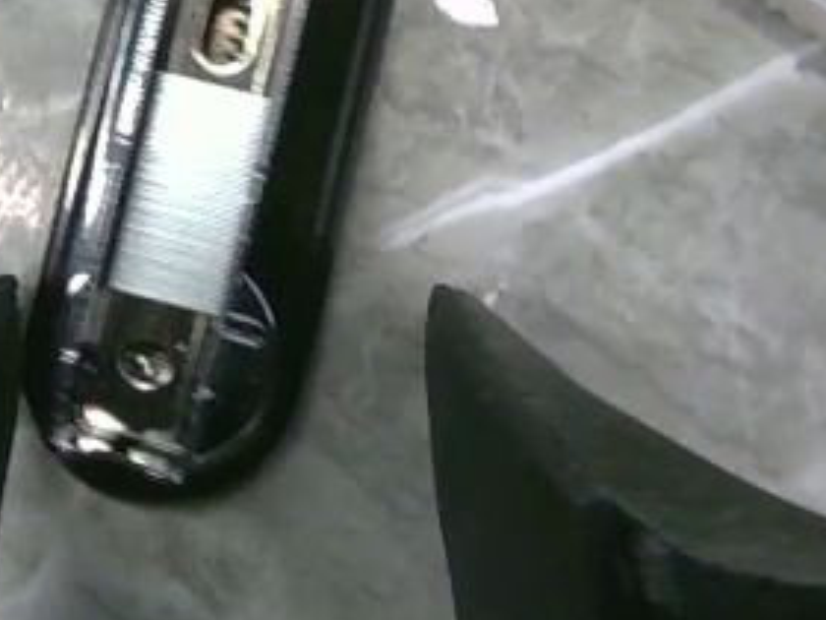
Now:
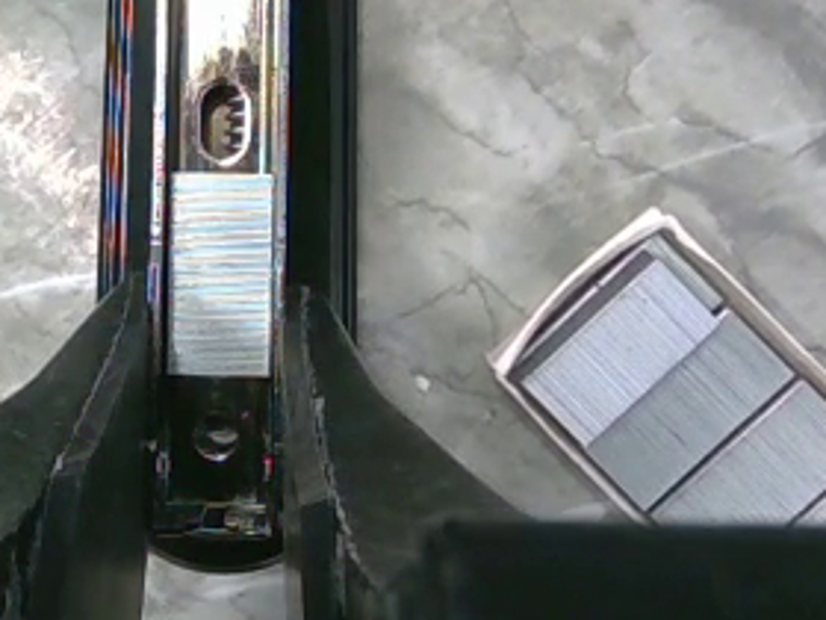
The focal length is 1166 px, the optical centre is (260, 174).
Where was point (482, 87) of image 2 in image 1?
out of view
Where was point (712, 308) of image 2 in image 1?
out of view
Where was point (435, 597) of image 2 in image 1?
on the gripper
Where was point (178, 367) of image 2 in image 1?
moved
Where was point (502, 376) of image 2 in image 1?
out of view
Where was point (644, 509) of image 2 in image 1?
out of view
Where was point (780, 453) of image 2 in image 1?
out of view
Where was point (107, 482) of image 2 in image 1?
on the gripper
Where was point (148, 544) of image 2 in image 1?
on the gripper
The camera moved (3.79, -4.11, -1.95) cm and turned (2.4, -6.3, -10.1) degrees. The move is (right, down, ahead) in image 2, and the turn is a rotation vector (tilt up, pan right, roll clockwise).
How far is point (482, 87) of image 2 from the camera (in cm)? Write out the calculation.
Same point in image 1: out of view, so can't triangulate
Depth ≈ 16.3 cm
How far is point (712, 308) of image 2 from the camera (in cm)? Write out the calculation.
Same point in image 1: out of view, so can't triangulate
Depth ≈ 14.8 cm
